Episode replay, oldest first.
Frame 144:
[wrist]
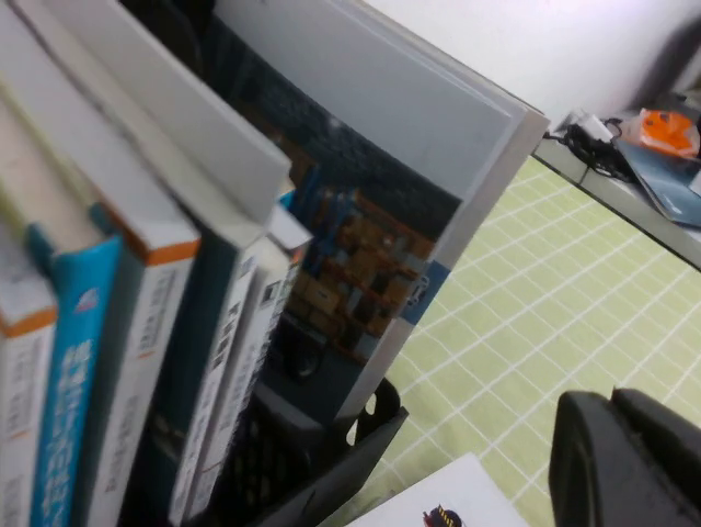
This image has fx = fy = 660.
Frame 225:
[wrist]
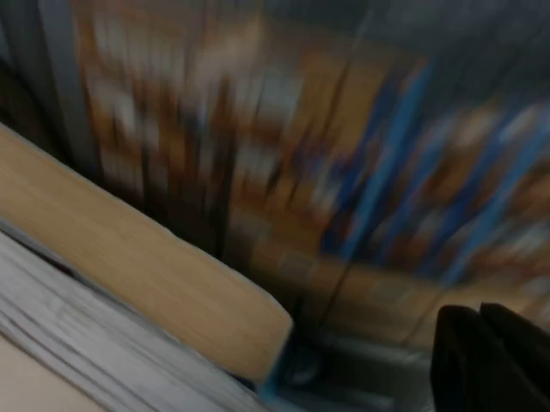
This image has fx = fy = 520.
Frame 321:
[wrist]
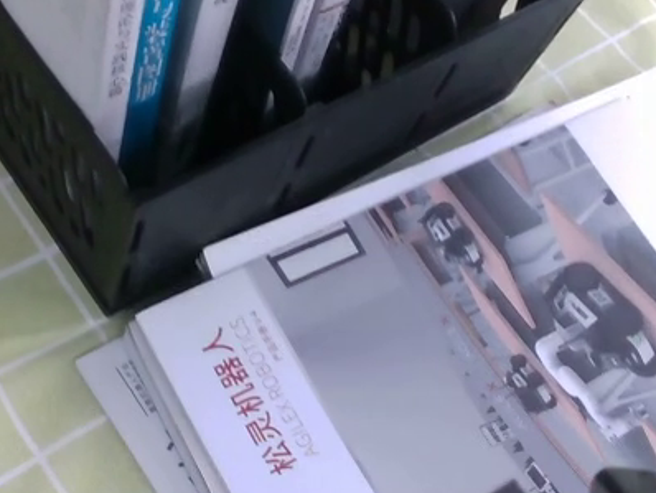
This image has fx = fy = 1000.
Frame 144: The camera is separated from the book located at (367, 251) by 380 mm.
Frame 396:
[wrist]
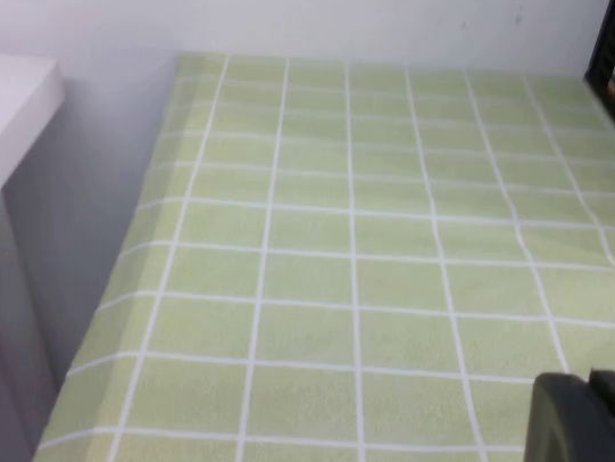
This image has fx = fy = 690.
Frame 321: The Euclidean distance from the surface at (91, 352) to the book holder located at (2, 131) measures 111 mm.
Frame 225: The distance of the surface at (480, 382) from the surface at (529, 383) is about 8 mm.
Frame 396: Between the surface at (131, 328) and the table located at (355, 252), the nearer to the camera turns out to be the surface at (131, 328).
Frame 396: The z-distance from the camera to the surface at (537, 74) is 598 mm.
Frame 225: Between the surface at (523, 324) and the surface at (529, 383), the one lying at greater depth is the surface at (523, 324).
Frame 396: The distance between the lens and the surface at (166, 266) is 364 mm.
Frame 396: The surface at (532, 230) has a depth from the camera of 412 mm.
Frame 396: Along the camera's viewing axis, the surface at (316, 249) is 384 mm out.
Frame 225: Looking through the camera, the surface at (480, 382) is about 83 mm away.
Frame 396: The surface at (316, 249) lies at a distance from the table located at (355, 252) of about 22 mm.
